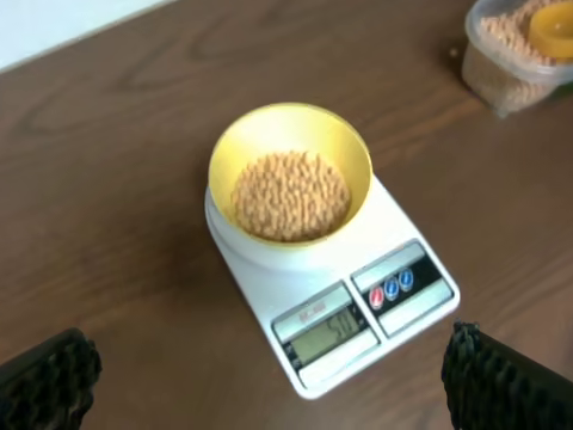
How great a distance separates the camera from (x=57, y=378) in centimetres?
8.4

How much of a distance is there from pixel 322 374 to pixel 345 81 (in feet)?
1.004

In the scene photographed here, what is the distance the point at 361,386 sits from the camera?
29.8 cm

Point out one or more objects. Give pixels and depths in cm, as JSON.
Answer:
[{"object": "bowl", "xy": [288, 129], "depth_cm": 32.4}]

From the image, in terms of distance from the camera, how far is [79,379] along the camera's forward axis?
3.66 inches

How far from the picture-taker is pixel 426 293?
0.313 meters

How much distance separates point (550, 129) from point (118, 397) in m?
0.476

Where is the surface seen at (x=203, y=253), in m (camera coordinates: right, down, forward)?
(-0.075, 0.035, 0.345)

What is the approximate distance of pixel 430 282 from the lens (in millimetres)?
316

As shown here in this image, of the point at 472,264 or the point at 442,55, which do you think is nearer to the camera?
the point at 472,264

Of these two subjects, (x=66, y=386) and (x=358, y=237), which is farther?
(x=358, y=237)

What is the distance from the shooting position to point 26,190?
0.372 meters

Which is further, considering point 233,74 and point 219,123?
point 233,74

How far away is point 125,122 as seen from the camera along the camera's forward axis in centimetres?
40.9

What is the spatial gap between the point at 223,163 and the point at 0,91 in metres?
0.322

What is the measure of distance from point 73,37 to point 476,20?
1.482 feet

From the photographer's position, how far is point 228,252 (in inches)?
12.69

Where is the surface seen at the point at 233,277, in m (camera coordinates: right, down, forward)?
(-0.047, 0.054, 0.335)
